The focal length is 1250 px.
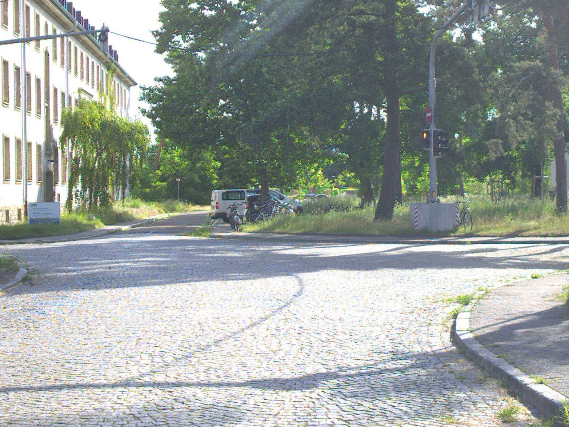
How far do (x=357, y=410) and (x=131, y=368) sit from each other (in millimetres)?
2764

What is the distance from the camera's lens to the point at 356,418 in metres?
8.56

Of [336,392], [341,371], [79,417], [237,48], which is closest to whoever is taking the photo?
[79,417]

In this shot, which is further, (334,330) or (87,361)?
(334,330)

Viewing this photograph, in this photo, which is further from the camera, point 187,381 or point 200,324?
point 200,324

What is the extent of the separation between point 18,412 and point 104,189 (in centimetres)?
6423

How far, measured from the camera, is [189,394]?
9.49 m

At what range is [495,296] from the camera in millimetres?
17626

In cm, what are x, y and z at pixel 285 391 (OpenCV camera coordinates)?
(1, 138, 976)

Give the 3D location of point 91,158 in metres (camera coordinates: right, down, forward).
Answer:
(-11.04, -3.10, 71.05)

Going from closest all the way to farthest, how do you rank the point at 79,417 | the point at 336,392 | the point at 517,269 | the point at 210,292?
the point at 79,417, the point at 336,392, the point at 210,292, the point at 517,269

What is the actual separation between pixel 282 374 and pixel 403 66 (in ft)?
128

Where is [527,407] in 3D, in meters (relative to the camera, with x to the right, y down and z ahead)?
(1.75, 1.38, 8.97)

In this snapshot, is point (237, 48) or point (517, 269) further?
point (237, 48)

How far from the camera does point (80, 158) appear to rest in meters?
72.4

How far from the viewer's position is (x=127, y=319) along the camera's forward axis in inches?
604

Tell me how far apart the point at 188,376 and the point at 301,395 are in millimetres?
1299

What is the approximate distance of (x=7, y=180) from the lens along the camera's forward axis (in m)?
54.4

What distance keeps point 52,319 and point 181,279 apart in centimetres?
626

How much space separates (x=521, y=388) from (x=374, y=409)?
1.42 m

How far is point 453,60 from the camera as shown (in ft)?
142

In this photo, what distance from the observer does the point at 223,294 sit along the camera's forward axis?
18.5 metres

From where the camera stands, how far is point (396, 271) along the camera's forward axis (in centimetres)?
2399
